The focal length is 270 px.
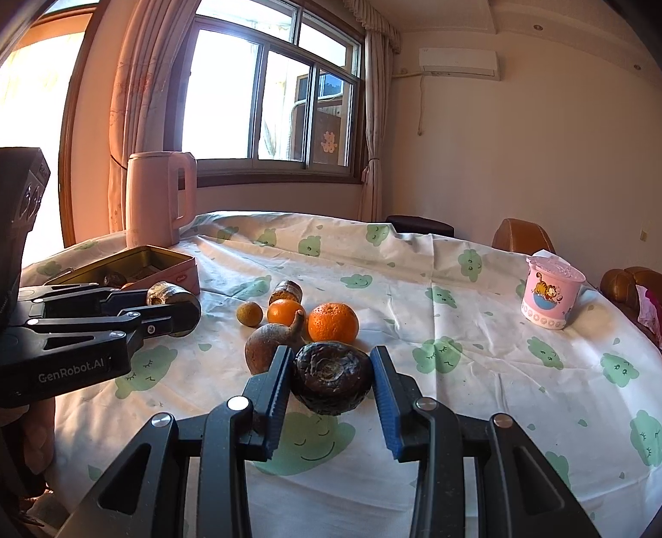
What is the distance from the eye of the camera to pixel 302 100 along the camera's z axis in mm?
1737

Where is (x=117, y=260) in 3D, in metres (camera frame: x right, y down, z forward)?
(-0.328, -0.019, 0.309)

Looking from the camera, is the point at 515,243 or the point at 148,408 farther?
the point at 515,243

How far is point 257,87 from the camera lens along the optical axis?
1348 millimetres

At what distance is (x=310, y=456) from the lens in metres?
0.13

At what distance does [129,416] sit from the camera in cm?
12.4

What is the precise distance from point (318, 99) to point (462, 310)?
2042mm

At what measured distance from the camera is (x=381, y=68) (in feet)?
6.39

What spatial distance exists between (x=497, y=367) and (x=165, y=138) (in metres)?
1.44

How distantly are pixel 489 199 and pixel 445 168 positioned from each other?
511 millimetres

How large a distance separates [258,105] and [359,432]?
1765 mm

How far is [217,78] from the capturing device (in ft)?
3.76

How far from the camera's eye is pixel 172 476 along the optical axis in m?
0.04

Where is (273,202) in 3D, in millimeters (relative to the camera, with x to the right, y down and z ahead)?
(-378, -440, 1664)

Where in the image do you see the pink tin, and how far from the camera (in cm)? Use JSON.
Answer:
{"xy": [172, 268], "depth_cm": 26.8}

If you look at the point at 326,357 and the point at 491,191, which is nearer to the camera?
the point at 326,357

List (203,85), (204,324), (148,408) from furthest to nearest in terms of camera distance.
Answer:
(203,85) > (204,324) > (148,408)

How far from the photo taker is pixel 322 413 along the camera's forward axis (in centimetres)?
10.6

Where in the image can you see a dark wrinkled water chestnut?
(333, 377)
